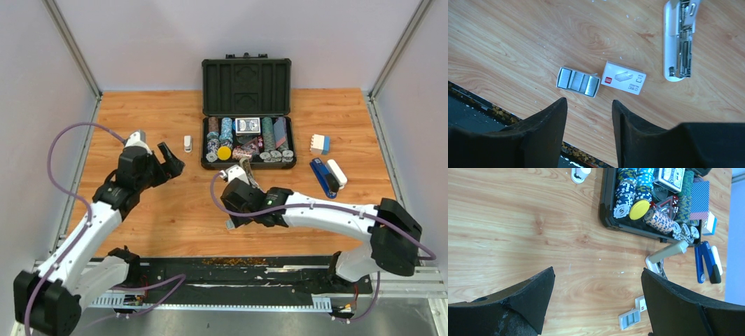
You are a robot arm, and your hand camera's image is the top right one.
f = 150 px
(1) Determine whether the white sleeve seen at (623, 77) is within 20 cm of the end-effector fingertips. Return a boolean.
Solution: True
